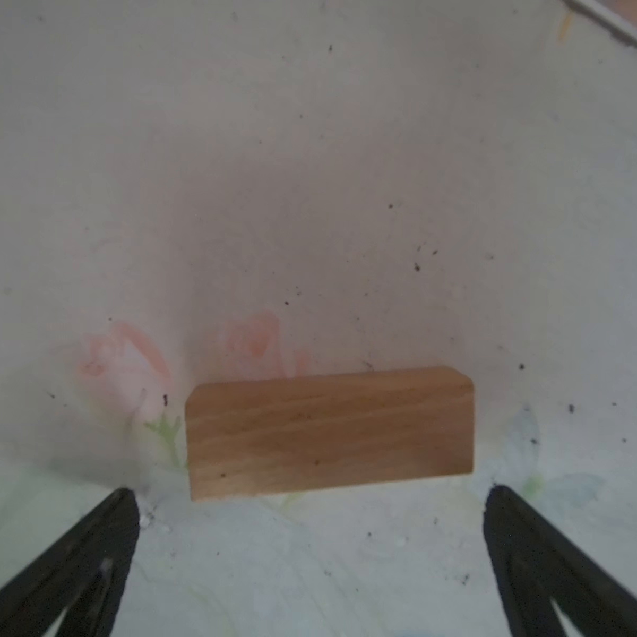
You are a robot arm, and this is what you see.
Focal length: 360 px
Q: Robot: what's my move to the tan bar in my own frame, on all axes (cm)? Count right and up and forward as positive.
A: [0.5, 1.9, 0.7]
